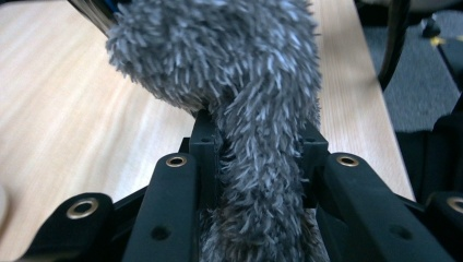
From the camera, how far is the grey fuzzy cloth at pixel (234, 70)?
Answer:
0.082 m
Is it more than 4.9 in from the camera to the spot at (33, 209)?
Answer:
yes
